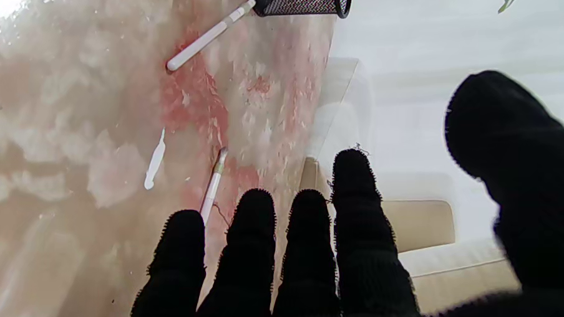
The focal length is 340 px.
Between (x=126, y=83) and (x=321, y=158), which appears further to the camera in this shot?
(x=321, y=158)

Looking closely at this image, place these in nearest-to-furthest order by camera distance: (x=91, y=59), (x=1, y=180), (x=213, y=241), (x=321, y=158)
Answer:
(x=1, y=180), (x=91, y=59), (x=213, y=241), (x=321, y=158)

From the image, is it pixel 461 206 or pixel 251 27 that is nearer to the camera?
pixel 251 27

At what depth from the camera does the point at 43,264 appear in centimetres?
19.1

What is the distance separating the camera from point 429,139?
0.611 metres

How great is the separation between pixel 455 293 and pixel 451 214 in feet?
0.365

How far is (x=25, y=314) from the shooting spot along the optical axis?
18.5 centimetres

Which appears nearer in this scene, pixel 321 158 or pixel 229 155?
pixel 229 155

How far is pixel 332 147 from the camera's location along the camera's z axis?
2.111ft

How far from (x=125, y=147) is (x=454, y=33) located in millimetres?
715

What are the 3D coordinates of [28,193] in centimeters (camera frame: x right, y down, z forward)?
(-12.3, 1.7, 17.7)

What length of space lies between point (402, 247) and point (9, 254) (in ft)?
1.544

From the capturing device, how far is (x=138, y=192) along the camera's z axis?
249 millimetres

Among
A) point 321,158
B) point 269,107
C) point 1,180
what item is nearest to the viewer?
point 1,180

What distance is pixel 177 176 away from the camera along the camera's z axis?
0.289m

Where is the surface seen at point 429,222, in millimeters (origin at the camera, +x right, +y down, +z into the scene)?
(226, 98, 514)

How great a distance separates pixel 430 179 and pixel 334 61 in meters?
0.325

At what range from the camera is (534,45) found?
0.642 meters

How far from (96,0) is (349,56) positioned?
23.74 inches

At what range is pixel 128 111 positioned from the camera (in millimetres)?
229

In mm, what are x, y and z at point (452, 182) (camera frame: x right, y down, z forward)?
(291, 41, 565)

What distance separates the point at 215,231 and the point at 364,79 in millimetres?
479

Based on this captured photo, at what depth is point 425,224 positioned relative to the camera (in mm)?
516
